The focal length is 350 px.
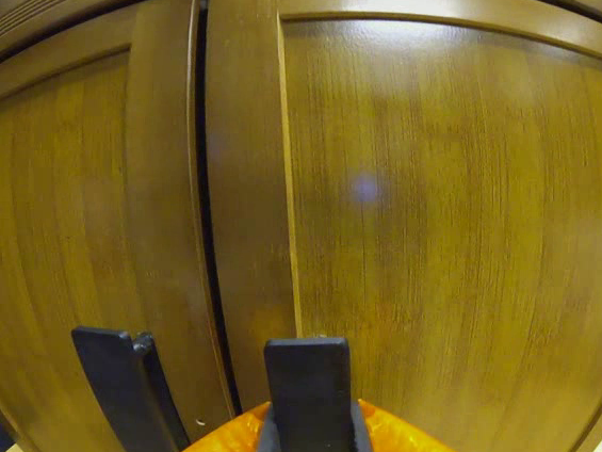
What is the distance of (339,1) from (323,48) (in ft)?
0.094

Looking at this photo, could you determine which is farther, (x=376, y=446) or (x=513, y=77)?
(x=513, y=77)

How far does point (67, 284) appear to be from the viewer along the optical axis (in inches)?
5.74

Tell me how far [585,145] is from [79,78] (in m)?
0.252

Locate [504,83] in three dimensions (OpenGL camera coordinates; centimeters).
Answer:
(8.9, 7.4, -12.0)

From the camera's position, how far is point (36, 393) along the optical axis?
6.40 inches

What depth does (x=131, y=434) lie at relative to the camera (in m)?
0.122

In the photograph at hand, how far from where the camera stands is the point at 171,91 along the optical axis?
12.5 centimetres

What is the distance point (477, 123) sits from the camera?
0.125m

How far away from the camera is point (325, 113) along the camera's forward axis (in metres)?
0.128

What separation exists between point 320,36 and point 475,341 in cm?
17.1

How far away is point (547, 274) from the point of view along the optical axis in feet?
0.435

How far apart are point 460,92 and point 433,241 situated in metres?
0.074

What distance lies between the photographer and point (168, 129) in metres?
0.128

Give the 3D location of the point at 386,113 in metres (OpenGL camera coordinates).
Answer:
(0.034, 0.052, -0.127)

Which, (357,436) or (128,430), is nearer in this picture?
(357,436)

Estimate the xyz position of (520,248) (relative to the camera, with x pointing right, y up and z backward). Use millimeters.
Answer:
(100, -10, -132)

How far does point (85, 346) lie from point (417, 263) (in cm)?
14.7

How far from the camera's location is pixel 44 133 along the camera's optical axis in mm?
134

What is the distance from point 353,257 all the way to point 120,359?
0.108 m

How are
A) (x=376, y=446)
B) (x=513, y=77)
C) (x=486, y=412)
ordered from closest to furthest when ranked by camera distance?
(x=376, y=446), (x=513, y=77), (x=486, y=412)

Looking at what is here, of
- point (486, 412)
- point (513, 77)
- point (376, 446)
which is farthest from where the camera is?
point (486, 412)
